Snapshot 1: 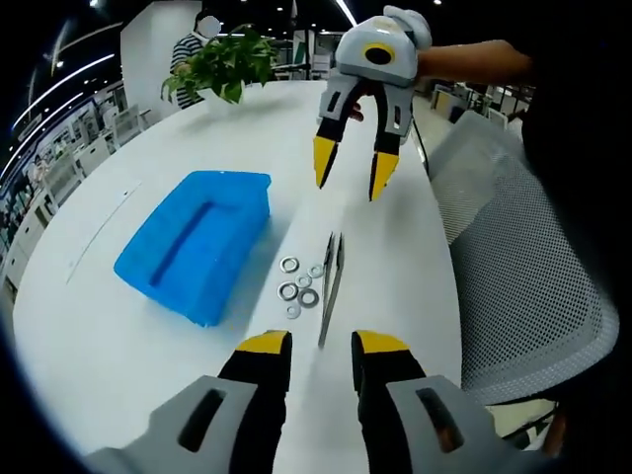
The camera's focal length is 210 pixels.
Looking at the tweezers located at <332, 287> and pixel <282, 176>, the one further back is pixel <282, 176>.
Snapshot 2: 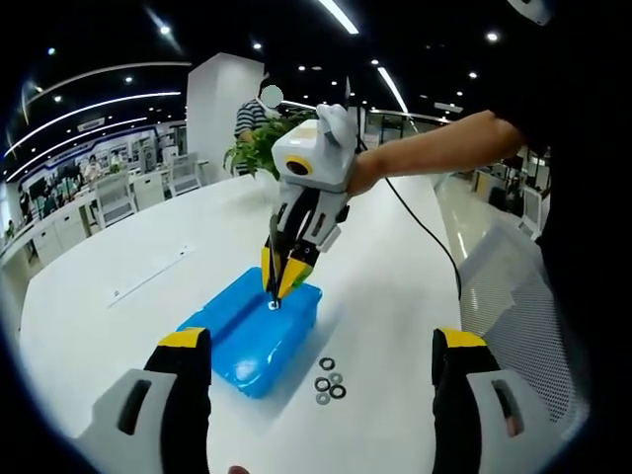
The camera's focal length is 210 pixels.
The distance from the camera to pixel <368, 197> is 877 millimetres.
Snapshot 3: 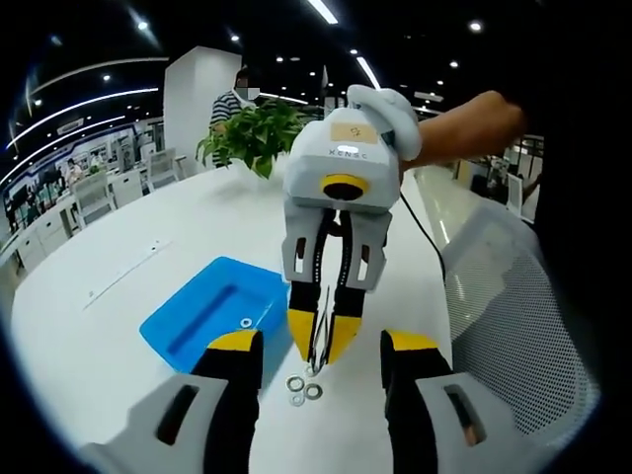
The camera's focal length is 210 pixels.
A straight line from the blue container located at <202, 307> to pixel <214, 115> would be 1451 millimetres long.
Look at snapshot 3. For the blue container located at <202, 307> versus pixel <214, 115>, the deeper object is pixel <214, 115>.
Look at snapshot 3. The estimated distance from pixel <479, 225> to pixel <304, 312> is 376 millimetres.
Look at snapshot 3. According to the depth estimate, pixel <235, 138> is 597 millimetres from the camera.
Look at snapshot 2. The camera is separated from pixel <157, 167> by 2253 millimetres.
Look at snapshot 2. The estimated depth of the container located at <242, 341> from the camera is 244 millimetres.
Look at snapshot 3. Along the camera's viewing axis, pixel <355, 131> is 100 millimetres out.
